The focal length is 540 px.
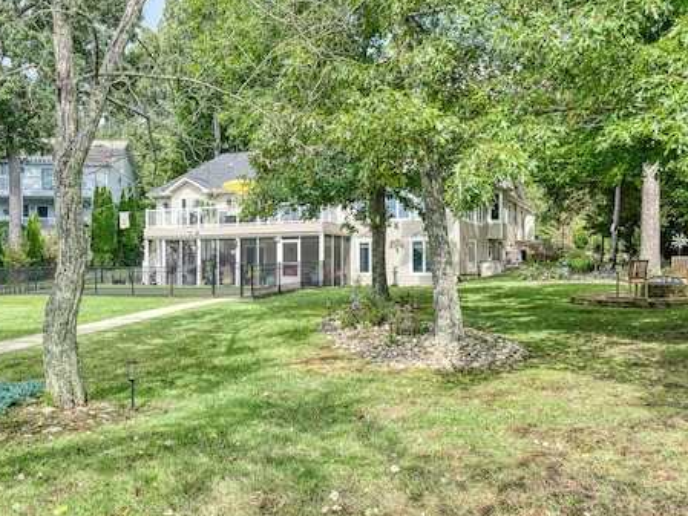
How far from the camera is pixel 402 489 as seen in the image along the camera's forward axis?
12.8 feet

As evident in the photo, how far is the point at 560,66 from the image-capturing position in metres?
7.22

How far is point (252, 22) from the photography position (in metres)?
7.39

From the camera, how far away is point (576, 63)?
7229 millimetres

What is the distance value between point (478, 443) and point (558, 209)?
96.9ft

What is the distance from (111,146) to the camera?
41804 mm

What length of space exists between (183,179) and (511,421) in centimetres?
2773

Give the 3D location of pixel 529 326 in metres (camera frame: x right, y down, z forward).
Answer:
(4.00, 1.49, 11.50)

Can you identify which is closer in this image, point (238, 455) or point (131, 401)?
point (238, 455)

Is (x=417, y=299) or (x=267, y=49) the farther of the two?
(x=417, y=299)

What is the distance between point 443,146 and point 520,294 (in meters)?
12.4

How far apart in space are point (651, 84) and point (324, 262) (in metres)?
20.1

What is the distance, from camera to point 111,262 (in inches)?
1287

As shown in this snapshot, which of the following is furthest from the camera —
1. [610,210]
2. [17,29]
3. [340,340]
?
[610,210]

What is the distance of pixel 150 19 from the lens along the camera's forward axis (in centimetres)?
940

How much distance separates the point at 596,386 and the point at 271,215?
972cm

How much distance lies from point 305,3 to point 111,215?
26.1m

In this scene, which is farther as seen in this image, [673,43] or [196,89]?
[196,89]

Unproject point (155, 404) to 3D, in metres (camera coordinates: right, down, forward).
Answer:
(-2.14, 1.68, 6.30)

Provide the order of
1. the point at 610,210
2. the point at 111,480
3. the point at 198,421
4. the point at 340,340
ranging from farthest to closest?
the point at 610,210, the point at 340,340, the point at 198,421, the point at 111,480

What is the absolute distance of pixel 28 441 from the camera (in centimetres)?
508

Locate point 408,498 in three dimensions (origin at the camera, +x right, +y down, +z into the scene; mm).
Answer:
(453, 1682, 3751)

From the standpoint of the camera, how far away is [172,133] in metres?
7.20
